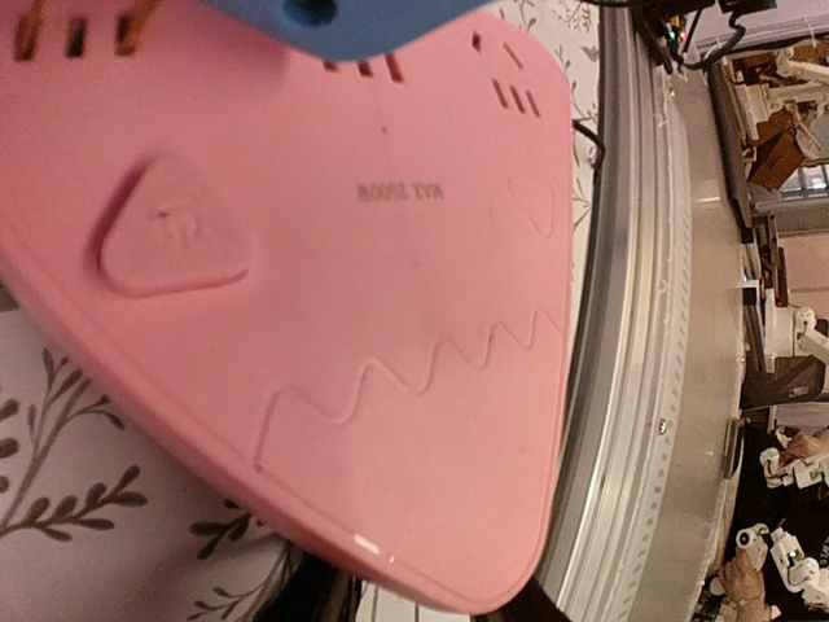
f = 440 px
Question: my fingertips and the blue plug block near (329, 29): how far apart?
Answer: 9.8 cm

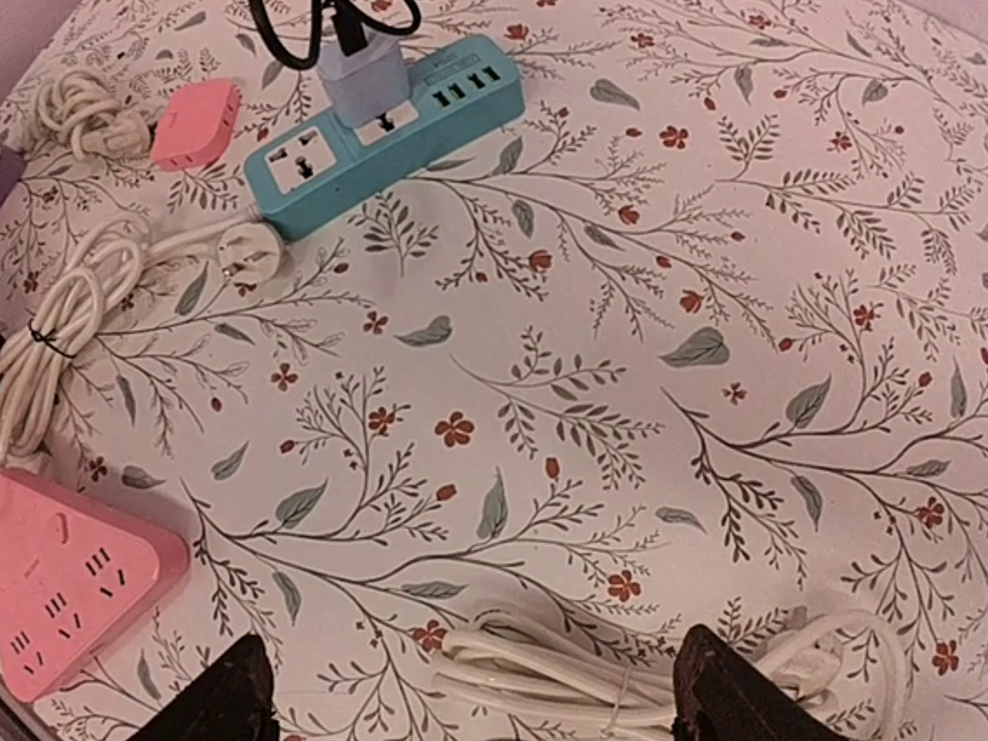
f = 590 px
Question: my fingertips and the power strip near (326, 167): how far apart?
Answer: 26.1 cm

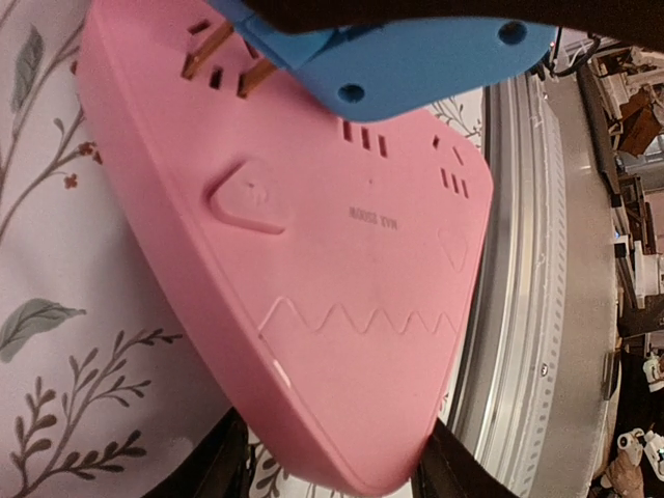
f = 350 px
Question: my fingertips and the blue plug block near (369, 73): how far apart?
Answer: 9.1 cm

